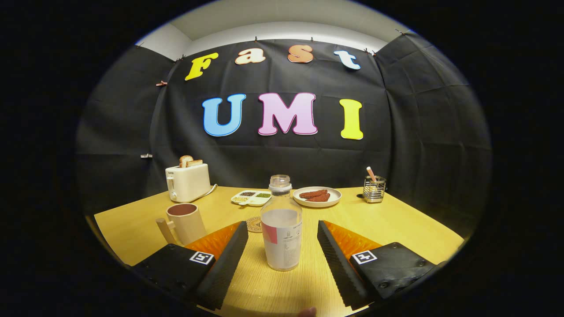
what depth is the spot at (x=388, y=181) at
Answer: 82.9 centimeters
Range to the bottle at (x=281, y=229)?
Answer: 17.0 centimeters
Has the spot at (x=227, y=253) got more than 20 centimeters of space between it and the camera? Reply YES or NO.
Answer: NO
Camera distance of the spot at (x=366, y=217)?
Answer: 38.2 centimeters
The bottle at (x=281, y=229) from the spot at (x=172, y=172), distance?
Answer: 54.1 centimeters
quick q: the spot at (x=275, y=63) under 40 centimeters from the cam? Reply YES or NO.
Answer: NO
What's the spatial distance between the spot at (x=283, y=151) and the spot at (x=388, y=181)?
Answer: 77.7 centimeters
